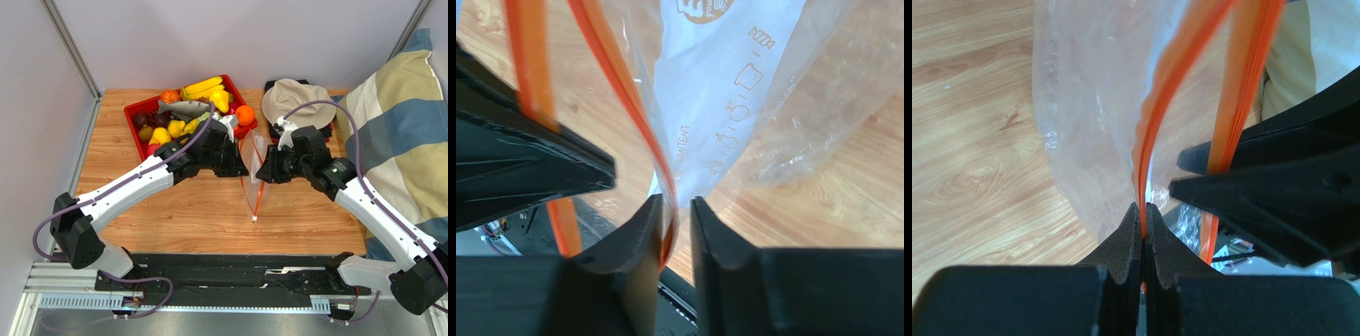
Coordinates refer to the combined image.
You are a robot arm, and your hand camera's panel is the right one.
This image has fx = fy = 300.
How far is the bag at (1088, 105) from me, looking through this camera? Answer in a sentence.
Judging by eye, the bag at (1088, 105) is 34.6 cm from the camera.
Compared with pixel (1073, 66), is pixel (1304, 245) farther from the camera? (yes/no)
No.
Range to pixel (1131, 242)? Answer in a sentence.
From the viewpoint of this photo, pixel (1131, 242) is 9.2 cm away.
